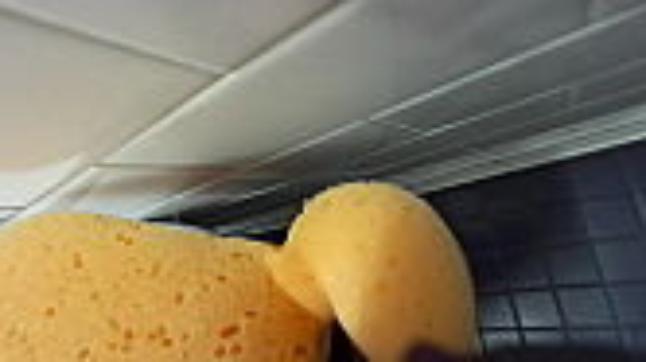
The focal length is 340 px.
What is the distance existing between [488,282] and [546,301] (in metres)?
0.07

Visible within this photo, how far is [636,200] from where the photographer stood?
15.87 inches

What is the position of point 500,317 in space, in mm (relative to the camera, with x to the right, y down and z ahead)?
(247, 190, 479)

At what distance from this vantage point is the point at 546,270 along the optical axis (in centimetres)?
45.1

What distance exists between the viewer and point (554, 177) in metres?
0.45

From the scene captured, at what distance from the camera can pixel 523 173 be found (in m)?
0.47

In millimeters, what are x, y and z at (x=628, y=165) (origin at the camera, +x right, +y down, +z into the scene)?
(360, -18, 408)

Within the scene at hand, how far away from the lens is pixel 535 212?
45.9cm

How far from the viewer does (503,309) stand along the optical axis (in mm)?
477

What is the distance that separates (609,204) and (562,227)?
0.183 ft

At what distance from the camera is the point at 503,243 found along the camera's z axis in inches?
18.83

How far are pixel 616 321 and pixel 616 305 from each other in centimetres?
1.8

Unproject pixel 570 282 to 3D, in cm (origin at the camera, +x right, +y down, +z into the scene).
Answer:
(31.3, 12.8, 43.7)

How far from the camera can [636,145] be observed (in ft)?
1.32

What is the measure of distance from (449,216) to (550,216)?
0.414 feet

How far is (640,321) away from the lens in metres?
0.40

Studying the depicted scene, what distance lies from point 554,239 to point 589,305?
0.09 m

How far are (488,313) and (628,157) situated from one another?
26.2cm
